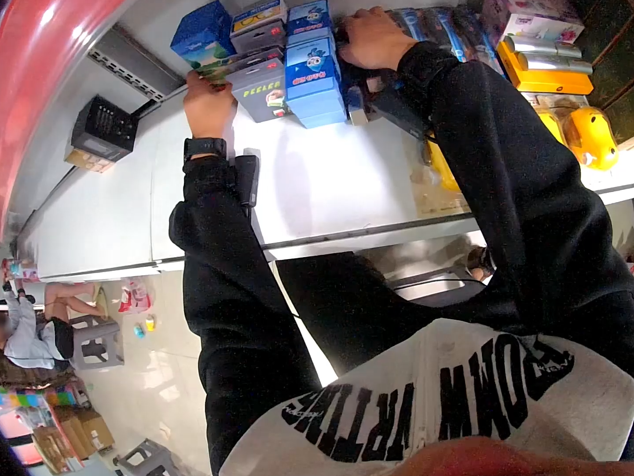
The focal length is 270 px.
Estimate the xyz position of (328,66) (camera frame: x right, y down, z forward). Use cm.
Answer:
(0.7, -19.3, 26.3)

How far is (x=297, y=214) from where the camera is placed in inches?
14.20

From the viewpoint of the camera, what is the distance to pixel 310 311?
525 mm

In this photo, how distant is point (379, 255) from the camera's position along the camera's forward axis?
1.065 metres

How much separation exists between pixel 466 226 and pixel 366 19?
30.4cm

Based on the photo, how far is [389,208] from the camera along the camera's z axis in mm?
323

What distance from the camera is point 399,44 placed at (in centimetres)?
22.9

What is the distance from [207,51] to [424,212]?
37.5cm

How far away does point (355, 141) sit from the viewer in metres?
0.342

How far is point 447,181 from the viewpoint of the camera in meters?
0.263

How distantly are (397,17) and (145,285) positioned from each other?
5.381ft

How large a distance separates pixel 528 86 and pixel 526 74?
18 mm

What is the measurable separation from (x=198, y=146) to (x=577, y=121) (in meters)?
0.536

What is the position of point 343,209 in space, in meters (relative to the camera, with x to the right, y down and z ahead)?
(0.034, -0.036, 0.343)

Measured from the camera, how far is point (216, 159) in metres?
0.347

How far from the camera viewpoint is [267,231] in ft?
1.208

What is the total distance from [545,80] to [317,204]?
1.261 ft

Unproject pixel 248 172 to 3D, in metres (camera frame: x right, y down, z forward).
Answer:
(-0.096, -0.087, 0.354)
